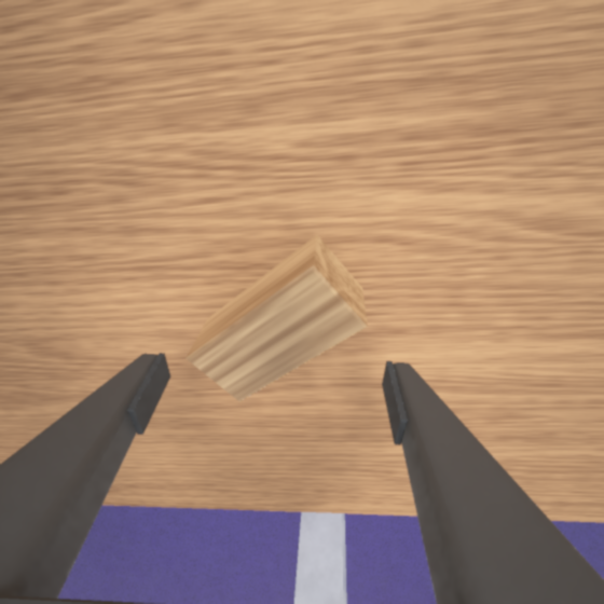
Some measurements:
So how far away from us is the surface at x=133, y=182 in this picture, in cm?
Maybe 12.9 centimeters.
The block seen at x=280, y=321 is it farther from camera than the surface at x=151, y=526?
no
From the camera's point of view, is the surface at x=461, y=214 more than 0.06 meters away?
yes
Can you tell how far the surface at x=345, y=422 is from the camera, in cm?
Its depth is about 18.8 centimeters.
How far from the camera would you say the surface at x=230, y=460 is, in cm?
Close to 21.4 centimeters.
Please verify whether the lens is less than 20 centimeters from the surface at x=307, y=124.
yes
